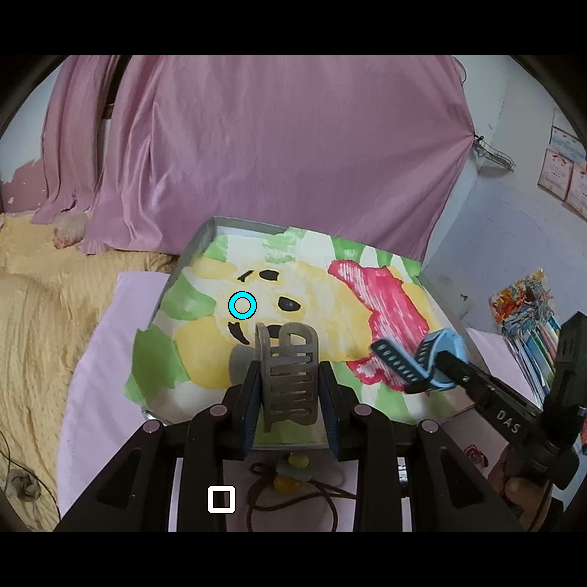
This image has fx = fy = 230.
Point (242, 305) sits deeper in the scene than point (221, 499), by 160 millimetres.
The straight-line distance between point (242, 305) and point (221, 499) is 171 millimetres.
